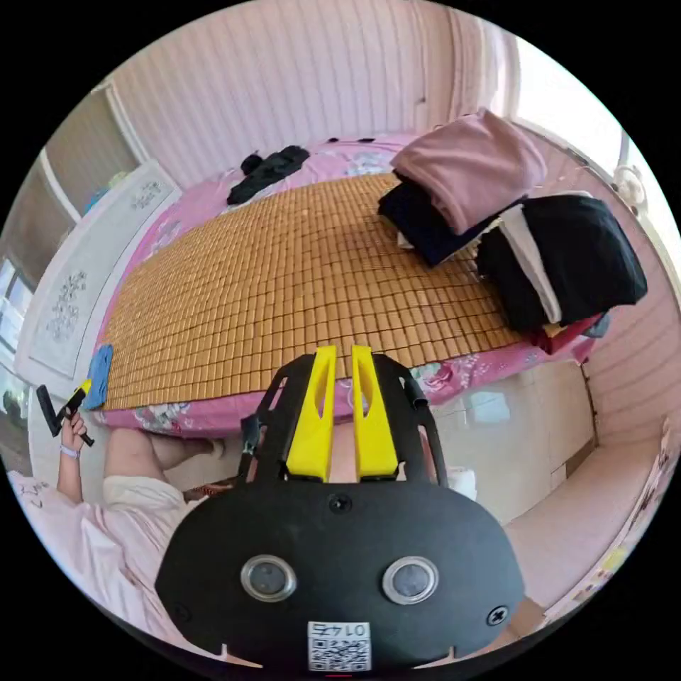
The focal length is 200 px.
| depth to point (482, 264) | 21.3cm |
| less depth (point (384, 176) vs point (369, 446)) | Point (369, 446) |
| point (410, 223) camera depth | 24.8cm |
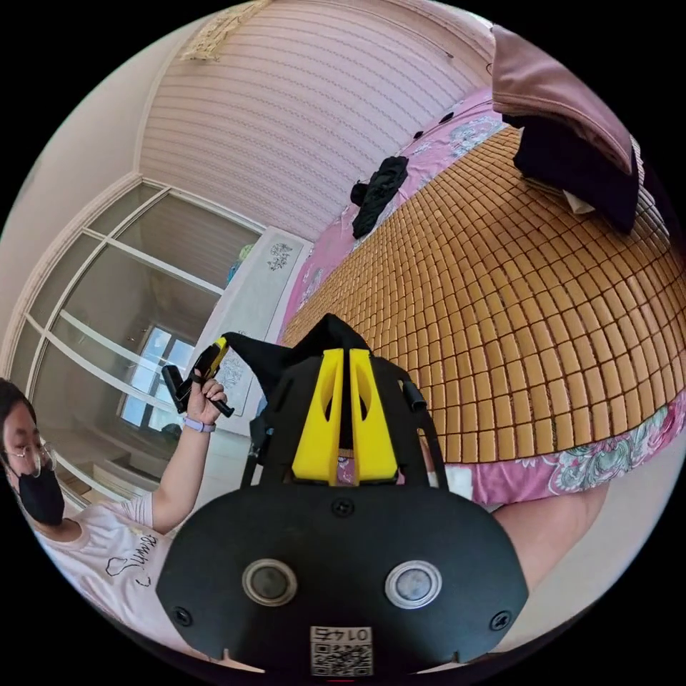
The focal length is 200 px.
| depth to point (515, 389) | 16.5cm |
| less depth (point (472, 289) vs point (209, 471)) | Point (472, 289) |
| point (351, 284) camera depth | 64.7cm |
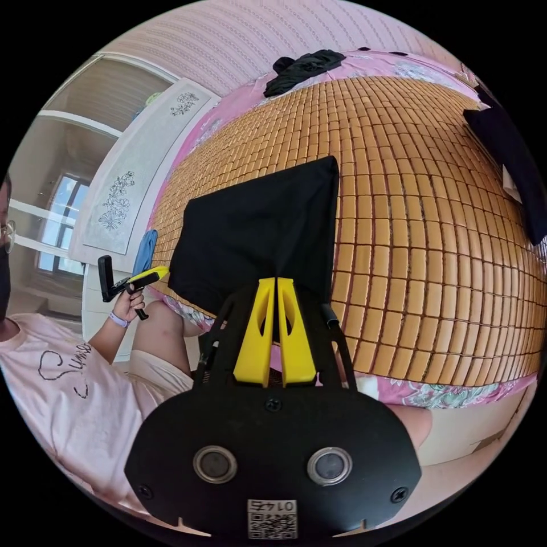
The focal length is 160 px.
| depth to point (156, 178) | 75.2cm |
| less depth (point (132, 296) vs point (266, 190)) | Point (266, 190) |
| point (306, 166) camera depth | 21.3cm |
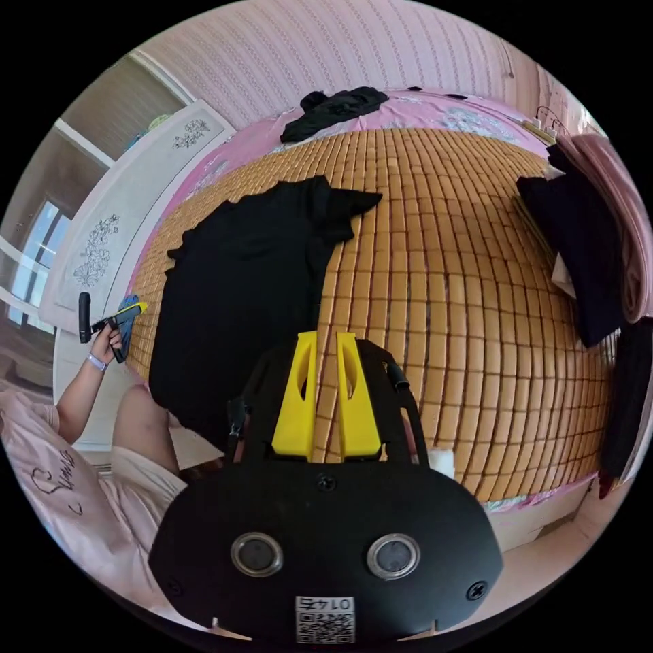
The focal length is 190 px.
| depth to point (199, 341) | 28.7cm |
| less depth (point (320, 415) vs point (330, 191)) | Point (320, 415) |
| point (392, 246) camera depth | 21.7cm |
